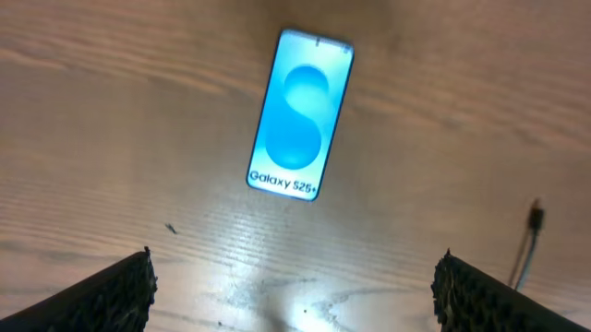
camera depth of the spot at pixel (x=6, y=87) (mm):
290
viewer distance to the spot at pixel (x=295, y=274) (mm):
326
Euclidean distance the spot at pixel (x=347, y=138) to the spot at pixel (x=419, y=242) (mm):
139
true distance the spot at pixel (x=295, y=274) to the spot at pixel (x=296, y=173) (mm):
113
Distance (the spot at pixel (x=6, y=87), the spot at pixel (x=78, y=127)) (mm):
76
